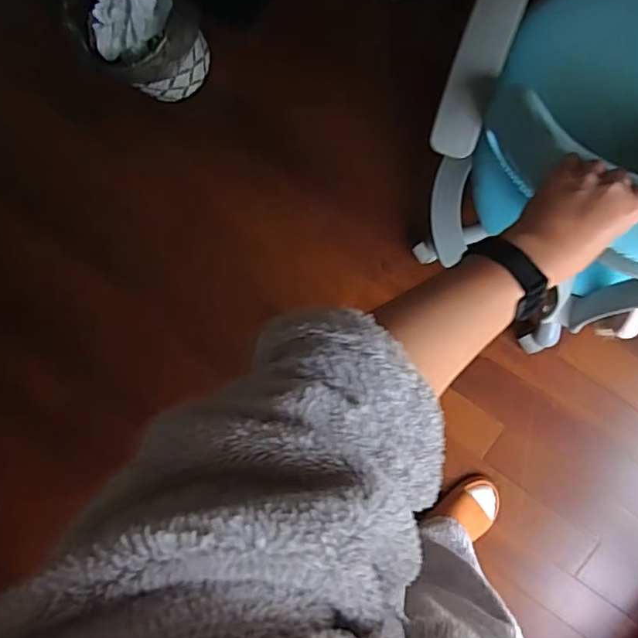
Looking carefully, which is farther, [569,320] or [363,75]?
[363,75]

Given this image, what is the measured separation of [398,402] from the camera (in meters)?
0.296

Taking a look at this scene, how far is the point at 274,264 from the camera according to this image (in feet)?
4.483

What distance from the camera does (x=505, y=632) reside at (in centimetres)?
77.3

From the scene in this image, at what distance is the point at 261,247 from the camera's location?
1.375 meters

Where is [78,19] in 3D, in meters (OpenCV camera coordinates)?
(-0.479, -0.597, 1.123)

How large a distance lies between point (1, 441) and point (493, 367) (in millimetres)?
1551

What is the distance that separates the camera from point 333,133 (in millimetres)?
1336

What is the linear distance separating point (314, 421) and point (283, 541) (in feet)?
0.250

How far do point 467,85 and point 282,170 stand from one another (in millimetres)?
731

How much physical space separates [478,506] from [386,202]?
70.6cm

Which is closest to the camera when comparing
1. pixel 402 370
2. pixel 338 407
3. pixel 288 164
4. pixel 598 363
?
pixel 338 407

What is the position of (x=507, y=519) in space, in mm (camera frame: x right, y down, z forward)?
(417, 441, 1272)

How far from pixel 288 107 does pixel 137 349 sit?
2.277ft

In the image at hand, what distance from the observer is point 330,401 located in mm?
273

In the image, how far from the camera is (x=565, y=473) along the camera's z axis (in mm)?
1267

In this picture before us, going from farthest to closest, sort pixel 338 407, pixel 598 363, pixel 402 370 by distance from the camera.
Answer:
pixel 598 363
pixel 402 370
pixel 338 407

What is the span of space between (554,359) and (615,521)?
38.0 cm

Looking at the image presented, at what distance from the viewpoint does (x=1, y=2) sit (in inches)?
74.34

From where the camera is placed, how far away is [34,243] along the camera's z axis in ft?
6.922

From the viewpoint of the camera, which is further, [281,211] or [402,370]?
[281,211]

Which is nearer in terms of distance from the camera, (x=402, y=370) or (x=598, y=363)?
(x=402, y=370)

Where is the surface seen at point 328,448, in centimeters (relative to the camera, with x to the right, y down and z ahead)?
(0.4, 5.5, 24.5)
